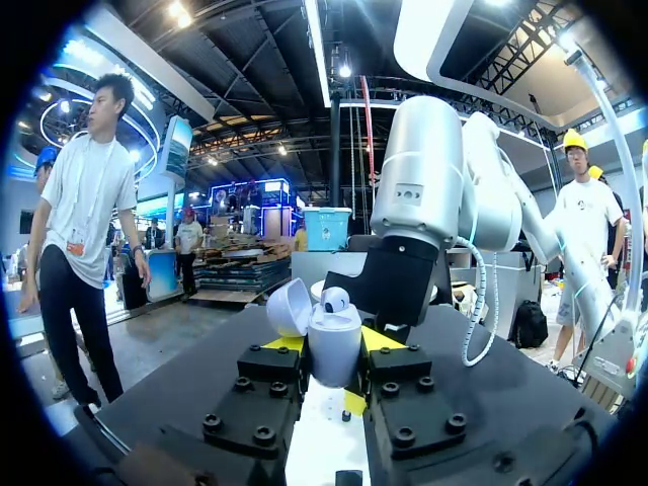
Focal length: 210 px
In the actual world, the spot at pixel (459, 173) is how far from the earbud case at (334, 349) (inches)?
Just about 8 inches.

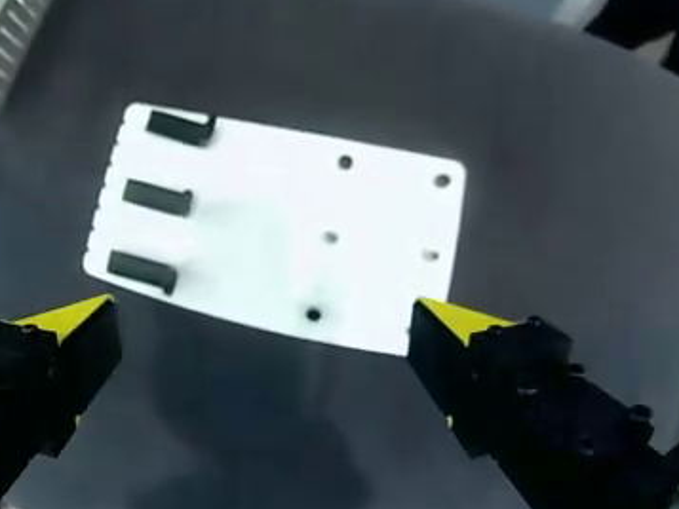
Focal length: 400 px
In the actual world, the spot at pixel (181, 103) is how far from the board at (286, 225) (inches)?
Just about 6 inches.

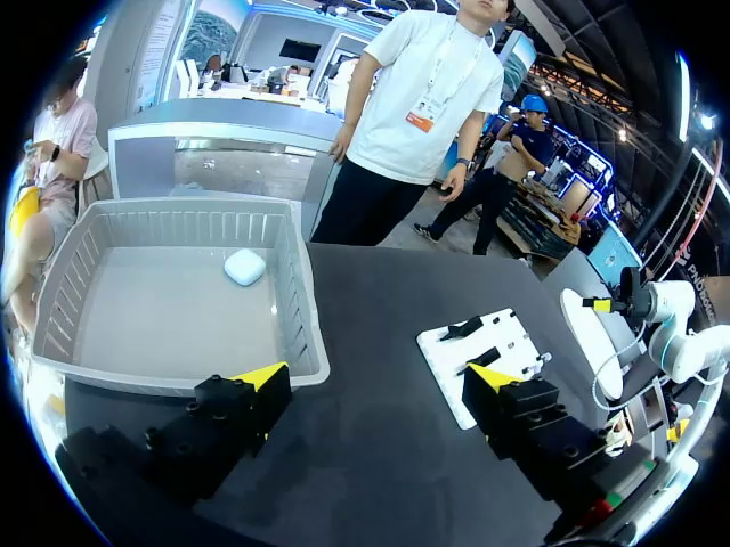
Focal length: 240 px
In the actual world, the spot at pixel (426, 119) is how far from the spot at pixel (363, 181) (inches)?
Just about 11 inches.

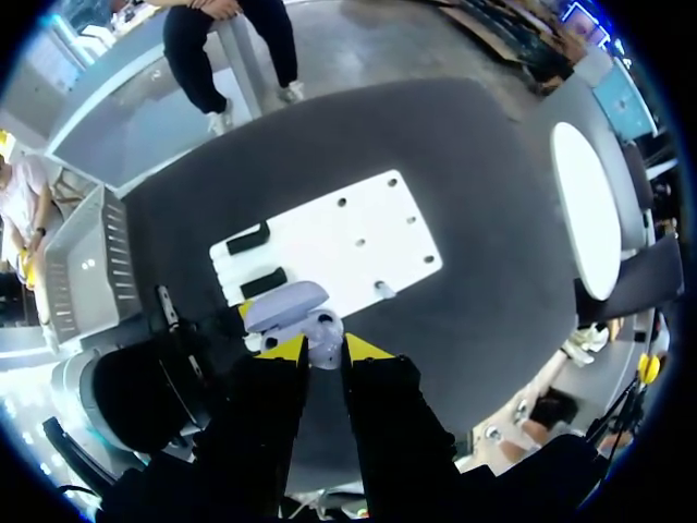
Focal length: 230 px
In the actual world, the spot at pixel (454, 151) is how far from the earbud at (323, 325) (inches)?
Just about 15 inches.

